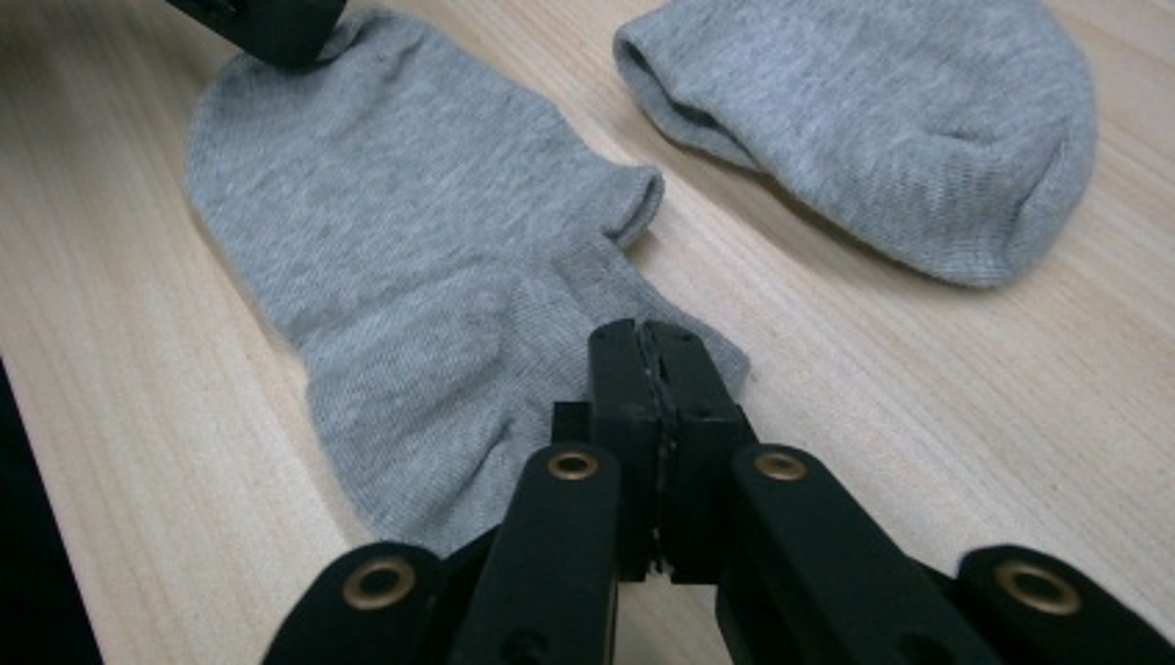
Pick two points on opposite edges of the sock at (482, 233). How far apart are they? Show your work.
Physical size ≈ 7.8 cm
Endpoints: (286, 336), (613, 166)
Size in pixels = √((613 - 286)² + (336 - 166)²) = 369 px
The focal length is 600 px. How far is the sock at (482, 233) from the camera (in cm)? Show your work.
Depth = focal length × physical size / size in pixels = 600 × 7.8 / 369 = 12.7 cm
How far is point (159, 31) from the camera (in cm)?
17.3
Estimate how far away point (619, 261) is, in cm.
10.4
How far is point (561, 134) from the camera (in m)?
0.139
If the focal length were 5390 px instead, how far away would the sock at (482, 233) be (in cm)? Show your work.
Depth = focal length × physical size / size in pixels = 5390 × 7.8 / 369 = 113.9 cm
